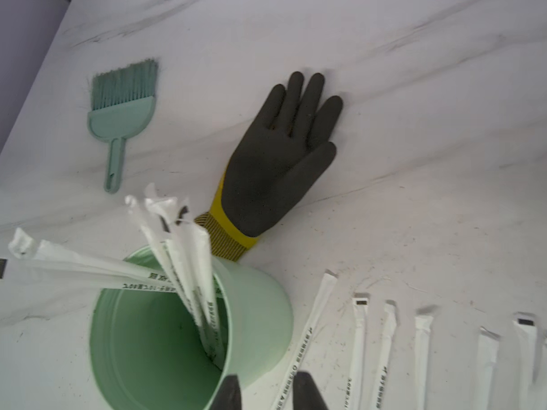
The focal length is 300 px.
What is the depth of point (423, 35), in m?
0.345
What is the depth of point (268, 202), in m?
0.330
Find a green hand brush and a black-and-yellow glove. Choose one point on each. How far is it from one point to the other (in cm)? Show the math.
Green hand brush: at (121, 89), depth ≈ 46.4 cm
Black-and-yellow glove: at (283, 154), depth ≈ 34.0 cm
Gap in the image plane ≈ 26.7 cm
Depth gap = 46.4 − 34.0 = 12.4 cm
Total distance = √(gap in the image plane² + depth gap²) = √(26.7² + 12.4²) = 29.4 cm
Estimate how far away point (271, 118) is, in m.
0.358
